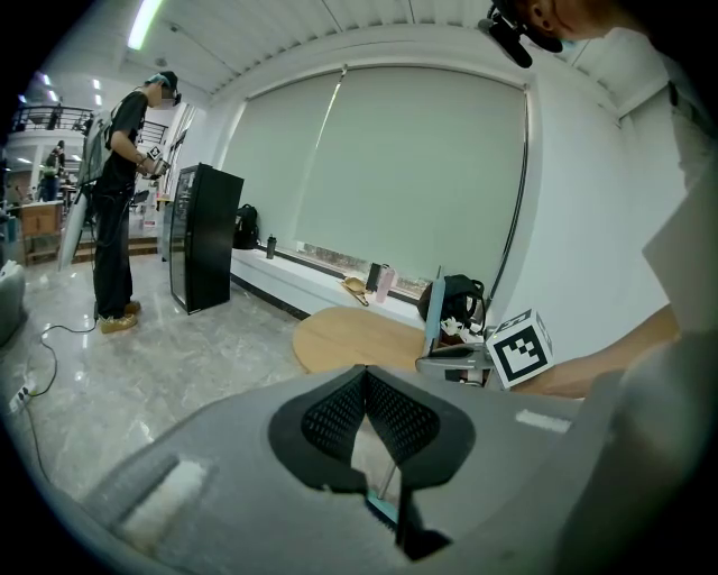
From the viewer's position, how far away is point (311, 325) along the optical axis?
58.4cm

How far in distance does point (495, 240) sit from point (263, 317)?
1.842m

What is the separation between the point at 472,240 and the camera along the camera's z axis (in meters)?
1.029

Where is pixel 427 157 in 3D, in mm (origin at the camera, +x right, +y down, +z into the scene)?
(478, -908, 1006)

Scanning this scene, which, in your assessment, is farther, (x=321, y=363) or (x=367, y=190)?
(x=367, y=190)

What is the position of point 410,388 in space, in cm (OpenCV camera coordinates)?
(2.5, 5.4, 7.9)

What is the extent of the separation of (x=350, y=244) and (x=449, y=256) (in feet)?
2.430

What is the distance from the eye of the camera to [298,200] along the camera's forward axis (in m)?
1.413

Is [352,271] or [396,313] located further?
[352,271]

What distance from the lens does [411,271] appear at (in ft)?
3.946

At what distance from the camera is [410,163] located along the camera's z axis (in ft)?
3.458

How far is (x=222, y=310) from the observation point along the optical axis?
3.739 feet

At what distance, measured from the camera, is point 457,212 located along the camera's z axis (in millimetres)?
1027

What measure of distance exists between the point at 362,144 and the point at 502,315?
158.7 centimetres

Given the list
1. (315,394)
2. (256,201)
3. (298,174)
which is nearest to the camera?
(315,394)

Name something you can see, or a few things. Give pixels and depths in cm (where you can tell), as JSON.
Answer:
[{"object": "broom handle", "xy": [434, 309], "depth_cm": 25.5}, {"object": "black cabinet", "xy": [202, 236]}, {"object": "person", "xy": [118, 202]}]

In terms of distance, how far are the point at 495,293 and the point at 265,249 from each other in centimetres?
219.9

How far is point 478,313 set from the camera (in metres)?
1.147
